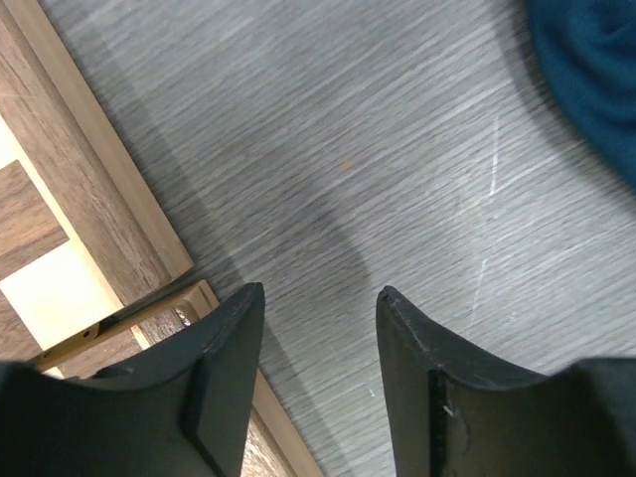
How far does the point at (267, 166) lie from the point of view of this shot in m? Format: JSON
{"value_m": 0.159}

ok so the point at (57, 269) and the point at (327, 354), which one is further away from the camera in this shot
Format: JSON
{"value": "point at (327, 354)"}

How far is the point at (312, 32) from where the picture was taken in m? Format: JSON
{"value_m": 0.150}

